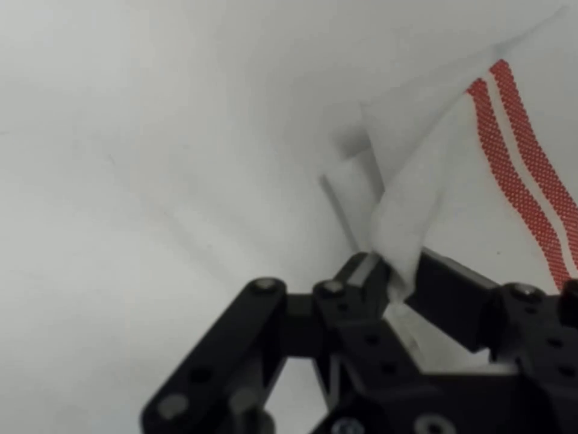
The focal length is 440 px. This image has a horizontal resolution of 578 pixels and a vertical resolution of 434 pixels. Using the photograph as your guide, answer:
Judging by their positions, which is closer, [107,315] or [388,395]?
[388,395]

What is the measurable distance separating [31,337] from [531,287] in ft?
1.025

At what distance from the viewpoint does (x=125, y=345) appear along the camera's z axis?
0.303 meters

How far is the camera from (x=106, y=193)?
28.4 centimetres

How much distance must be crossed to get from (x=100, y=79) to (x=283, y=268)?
158 millimetres

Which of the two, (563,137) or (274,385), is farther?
(563,137)

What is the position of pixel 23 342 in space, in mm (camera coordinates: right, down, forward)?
(-180, 85, 311)

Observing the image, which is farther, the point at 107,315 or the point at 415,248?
the point at 107,315

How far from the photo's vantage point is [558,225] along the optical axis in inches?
9.58

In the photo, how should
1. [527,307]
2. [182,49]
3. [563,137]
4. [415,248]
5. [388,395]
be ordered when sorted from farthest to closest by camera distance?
[182,49] → [563,137] → [415,248] → [527,307] → [388,395]

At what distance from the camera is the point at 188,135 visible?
0.890 feet

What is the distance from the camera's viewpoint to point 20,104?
27.8 centimetres

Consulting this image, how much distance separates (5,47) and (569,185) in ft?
1.108

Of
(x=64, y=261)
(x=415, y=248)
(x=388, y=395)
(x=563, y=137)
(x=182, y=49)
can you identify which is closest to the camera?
(x=388, y=395)

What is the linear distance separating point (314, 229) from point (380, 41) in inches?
4.59

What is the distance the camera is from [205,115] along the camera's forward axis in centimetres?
26.8

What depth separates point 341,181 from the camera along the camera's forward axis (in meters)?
0.262

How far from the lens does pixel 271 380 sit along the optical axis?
93 millimetres

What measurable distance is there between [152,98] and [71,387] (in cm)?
20.6

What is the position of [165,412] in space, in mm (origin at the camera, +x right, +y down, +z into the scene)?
(-22, 36, 82)

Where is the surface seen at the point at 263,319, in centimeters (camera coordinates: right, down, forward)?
(-0.6, 2.5, 10.9)

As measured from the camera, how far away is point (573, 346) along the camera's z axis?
91 mm

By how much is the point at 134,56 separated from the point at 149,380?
21.0 cm
